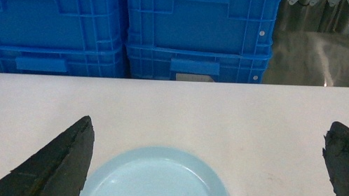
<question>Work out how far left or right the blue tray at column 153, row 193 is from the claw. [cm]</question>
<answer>left: 4.9 centimeters</answer>
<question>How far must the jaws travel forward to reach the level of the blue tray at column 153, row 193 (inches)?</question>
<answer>about 5.8 inches</answer>
